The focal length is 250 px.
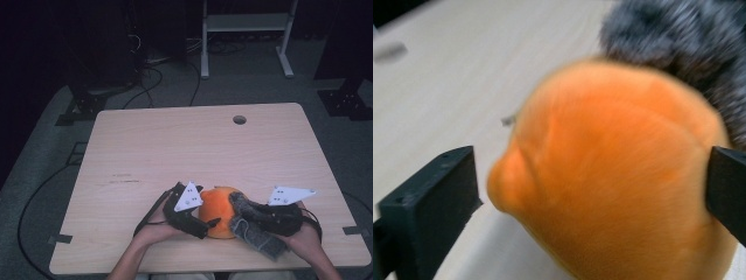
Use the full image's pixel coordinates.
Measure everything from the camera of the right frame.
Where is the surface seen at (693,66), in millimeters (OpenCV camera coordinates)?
(57, -32, 106)

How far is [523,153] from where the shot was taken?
94 mm

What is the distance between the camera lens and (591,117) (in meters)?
0.098

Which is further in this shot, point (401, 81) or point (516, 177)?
point (401, 81)

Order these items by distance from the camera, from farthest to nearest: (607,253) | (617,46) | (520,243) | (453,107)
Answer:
(453,107) > (520,243) > (617,46) > (607,253)

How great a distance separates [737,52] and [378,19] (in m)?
2.179

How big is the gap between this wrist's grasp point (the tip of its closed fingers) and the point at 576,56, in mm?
233

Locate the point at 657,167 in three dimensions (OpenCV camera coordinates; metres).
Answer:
(0.032, 0.009, 0.082)

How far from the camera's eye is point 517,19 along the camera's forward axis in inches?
16.17

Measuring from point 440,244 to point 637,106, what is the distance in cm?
8.0

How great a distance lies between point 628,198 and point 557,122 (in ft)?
0.131

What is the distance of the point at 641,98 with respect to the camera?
9.8 centimetres

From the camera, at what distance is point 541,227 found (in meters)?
0.092

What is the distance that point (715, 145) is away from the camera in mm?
89

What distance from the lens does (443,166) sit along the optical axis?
7.8 cm

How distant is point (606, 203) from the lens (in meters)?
0.092

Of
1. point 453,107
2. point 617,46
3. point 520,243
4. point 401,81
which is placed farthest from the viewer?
point 401,81

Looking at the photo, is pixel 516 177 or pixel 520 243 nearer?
pixel 516 177

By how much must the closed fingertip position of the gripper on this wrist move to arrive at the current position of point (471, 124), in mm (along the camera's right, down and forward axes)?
(-102, -23, 146)

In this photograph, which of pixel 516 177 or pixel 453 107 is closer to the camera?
pixel 516 177

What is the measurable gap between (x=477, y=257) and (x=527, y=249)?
0.034m

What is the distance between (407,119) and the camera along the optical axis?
0.277 meters

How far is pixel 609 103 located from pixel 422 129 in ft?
0.752

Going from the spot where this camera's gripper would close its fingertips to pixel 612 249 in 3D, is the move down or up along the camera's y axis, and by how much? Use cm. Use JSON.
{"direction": "down", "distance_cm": 2.9}

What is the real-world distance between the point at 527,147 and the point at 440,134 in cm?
19.3

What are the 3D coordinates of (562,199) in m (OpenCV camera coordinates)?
(0.001, 0.023, 0.098)

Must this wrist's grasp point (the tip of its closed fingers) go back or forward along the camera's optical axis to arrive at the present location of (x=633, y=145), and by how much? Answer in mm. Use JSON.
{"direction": "back", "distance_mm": 19}
